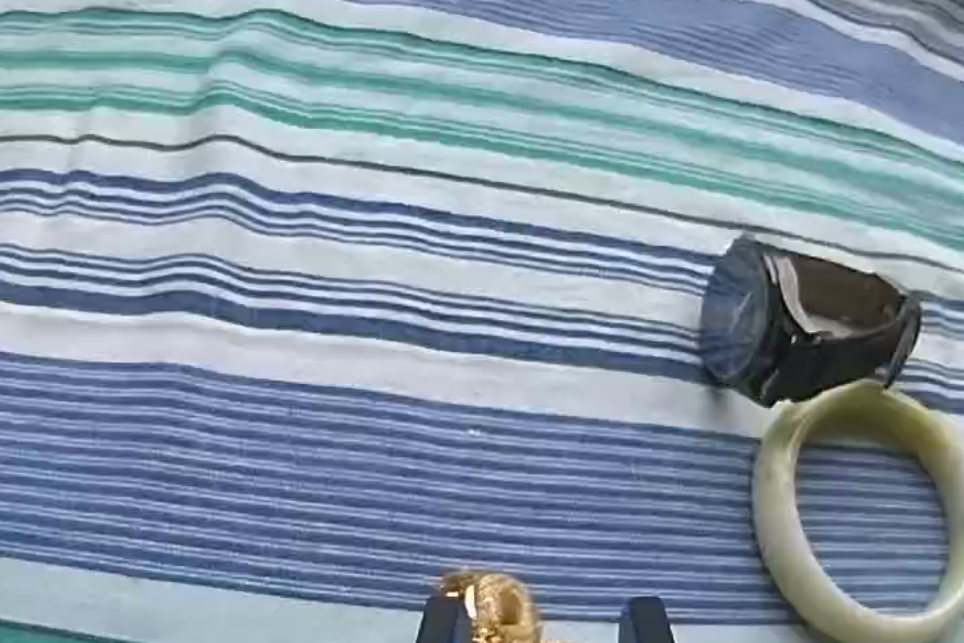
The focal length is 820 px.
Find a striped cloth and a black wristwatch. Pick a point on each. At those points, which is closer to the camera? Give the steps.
Striped cloth: pixel (282, 133), depth ≈ 22.0 cm
Black wristwatch: pixel (806, 319), depth ≈ 18.1 cm
Compare the depths: 18.1 < 22.0
Closer: black wristwatch
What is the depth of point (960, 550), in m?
0.21
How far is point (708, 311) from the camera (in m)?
0.21
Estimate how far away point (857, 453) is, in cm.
22.0
